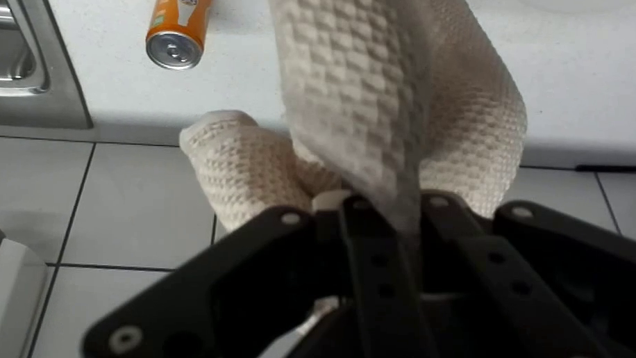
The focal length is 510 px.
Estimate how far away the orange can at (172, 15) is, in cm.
50.1
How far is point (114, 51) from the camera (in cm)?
65.4
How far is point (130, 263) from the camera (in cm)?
71.2
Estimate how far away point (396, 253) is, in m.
0.100
